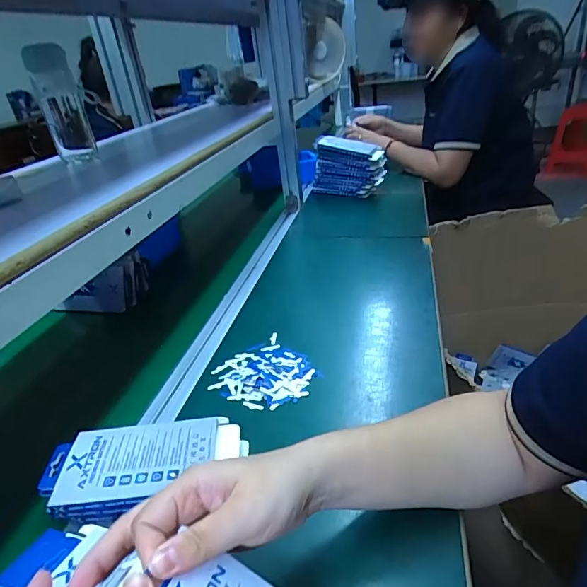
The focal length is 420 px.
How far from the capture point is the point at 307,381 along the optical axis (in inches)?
19.84

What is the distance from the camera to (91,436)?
40.7cm

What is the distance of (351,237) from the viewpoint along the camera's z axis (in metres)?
0.848

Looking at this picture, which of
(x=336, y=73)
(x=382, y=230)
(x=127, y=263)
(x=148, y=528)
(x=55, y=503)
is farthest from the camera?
(x=336, y=73)

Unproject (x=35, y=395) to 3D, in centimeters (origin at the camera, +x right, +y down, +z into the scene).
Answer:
(-55.1, 21.8, 89.7)

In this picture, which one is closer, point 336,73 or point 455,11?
point 455,11

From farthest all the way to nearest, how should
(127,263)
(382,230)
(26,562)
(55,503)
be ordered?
(382,230), (127,263), (55,503), (26,562)

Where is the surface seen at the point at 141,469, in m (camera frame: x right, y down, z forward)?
(-0.134, 0.156, 0.373)

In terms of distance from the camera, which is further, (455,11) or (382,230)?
(455,11)

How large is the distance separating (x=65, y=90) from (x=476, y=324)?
42.24 inches

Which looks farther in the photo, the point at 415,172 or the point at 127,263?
the point at 415,172

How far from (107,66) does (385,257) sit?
2.591ft

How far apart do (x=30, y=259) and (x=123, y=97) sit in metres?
0.834

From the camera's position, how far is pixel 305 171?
114.3cm

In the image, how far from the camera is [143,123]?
1015 mm

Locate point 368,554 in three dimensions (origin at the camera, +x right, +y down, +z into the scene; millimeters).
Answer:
(63, 220, 356)

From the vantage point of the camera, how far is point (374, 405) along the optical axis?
0.467 meters

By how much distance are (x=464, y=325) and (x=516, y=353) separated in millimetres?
170

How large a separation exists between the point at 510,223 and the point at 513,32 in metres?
1.054

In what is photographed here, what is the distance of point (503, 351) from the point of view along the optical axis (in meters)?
1.176

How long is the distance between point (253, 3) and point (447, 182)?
639 millimetres

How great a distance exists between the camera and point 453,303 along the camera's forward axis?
44.46 inches

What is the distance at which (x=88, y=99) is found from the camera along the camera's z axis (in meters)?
1.523
